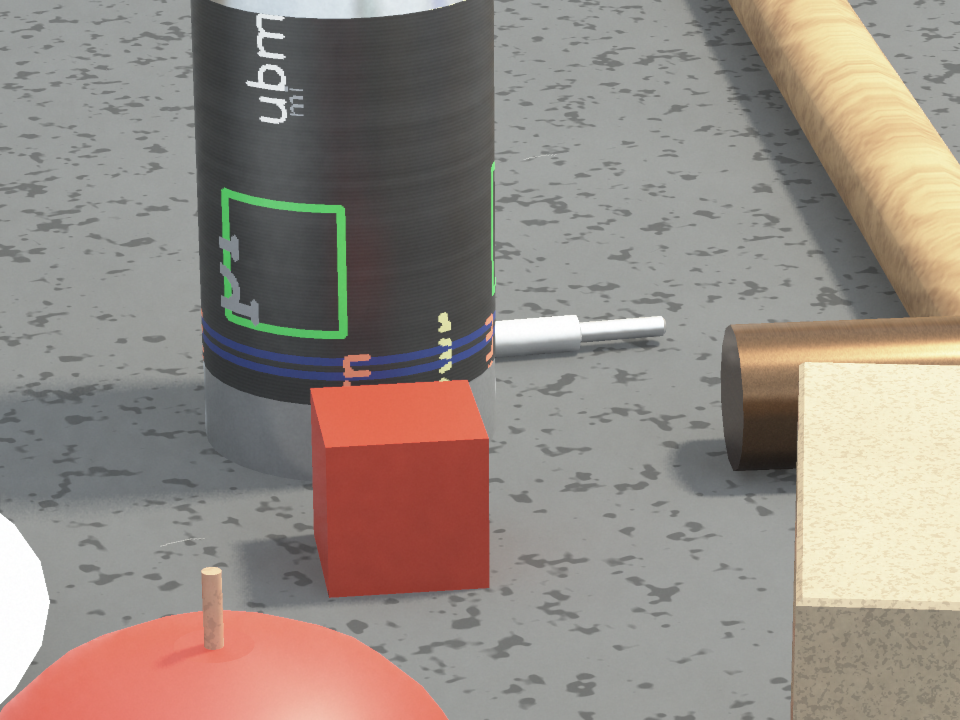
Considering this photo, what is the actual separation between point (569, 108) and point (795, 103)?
6.6cm

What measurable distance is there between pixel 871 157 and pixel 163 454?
0.585 feet

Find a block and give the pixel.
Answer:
(400, 488)

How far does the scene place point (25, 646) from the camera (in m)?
0.591

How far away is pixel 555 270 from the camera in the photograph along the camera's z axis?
0.803 meters

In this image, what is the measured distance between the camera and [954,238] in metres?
0.744

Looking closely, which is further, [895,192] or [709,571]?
[895,192]

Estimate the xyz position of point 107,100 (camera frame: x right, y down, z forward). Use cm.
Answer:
(-8.9, -6.2, 91.9)

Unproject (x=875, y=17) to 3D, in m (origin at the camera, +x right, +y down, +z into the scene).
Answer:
(0.102, -0.088, 0.983)

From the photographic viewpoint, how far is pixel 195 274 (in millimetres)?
802

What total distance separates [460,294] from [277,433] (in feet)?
0.137

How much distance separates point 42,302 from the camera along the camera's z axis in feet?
2.580

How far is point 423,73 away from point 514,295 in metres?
0.123

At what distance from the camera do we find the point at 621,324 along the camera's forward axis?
0.757m

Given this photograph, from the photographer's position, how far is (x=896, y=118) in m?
0.816

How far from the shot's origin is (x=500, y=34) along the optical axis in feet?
3.184

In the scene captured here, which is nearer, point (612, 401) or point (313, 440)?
point (313, 440)

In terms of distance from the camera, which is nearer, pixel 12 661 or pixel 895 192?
pixel 12 661
